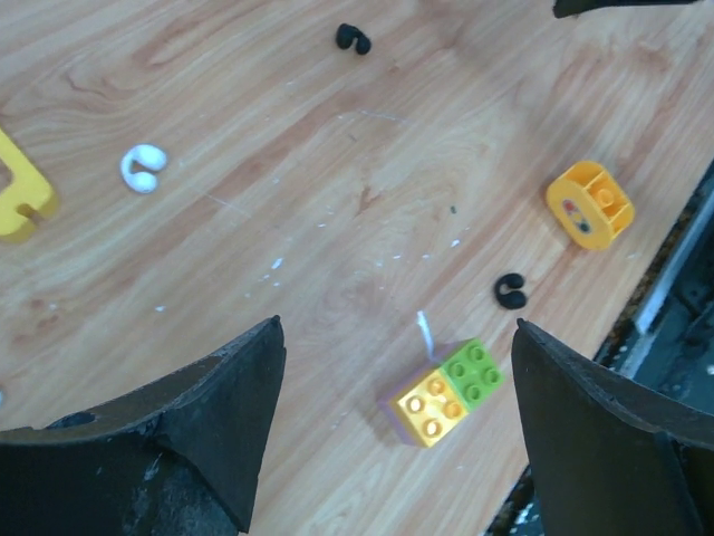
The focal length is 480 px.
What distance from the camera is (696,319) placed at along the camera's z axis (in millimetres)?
382

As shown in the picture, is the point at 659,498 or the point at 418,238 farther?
the point at 418,238

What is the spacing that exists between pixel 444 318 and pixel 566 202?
0.431 ft

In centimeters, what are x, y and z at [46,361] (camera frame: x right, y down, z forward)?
(-15.7, 4.7, 25.9)

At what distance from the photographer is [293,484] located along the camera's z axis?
274mm

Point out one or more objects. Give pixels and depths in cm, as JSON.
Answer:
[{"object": "white earbud", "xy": [142, 168], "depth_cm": 29.3}, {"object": "orange brick", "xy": [588, 203], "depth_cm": 33.5}, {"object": "yellow-and-green brick", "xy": [445, 391], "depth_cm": 27.0}]

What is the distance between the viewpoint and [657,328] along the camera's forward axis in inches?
14.73

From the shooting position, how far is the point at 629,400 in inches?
3.30

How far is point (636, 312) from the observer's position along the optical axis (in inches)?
14.85

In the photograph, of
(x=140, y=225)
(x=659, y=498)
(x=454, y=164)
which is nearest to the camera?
(x=659, y=498)

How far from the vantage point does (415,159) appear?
1.148 ft

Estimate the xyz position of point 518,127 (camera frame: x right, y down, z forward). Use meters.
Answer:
(0.132, -0.115, 0.384)

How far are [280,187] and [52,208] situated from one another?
0.405 ft

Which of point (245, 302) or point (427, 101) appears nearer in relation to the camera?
point (245, 302)

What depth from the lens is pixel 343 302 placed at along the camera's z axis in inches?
12.13

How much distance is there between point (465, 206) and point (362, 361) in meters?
0.139

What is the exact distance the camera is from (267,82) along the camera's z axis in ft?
1.091

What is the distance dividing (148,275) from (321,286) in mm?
98
